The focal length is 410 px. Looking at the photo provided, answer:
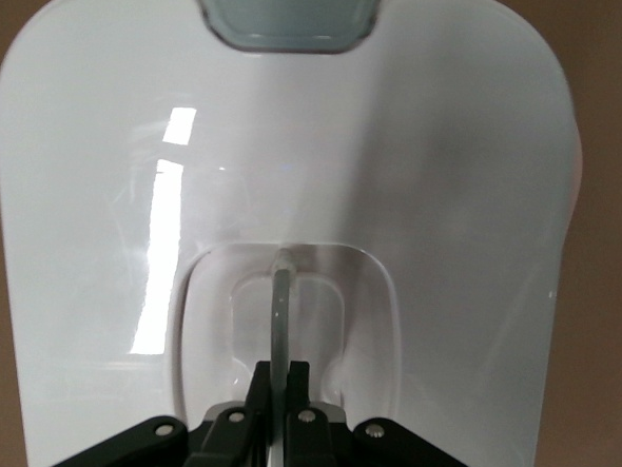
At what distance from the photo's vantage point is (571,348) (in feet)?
1.138

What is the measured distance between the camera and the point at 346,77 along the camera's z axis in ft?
0.646

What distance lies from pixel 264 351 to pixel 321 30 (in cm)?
16.2

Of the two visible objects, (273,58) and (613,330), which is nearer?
(273,58)

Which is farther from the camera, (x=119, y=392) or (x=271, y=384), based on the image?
(x=119, y=392)

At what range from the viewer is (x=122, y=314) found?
0.219 m

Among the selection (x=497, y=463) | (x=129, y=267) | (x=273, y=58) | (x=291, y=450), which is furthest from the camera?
(x=497, y=463)

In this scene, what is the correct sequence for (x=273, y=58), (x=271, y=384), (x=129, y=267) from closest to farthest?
(x=271, y=384) < (x=273, y=58) < (x=129, y=267)

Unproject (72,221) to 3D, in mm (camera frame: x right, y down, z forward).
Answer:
(-122, -6, 205)

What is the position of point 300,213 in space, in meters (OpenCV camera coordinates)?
(-0.005, -0.010, 0.213)

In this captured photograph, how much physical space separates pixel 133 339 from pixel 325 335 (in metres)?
0.105

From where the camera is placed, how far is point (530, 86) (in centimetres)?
20.4

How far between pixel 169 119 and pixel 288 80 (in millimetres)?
62

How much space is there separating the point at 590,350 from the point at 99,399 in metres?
0.378

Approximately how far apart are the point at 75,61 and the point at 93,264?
3.91 inches

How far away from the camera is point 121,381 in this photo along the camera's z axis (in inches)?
8.72

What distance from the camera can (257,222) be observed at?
0.214 metres

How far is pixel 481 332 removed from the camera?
0.761 feet

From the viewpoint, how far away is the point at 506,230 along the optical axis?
0.222m

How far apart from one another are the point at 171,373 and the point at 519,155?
0.221 m

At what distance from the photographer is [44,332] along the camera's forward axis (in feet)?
0.693

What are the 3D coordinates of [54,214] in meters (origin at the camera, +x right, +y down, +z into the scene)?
(-0.129, -0.010, 0.202)

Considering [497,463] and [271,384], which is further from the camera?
[497,463]
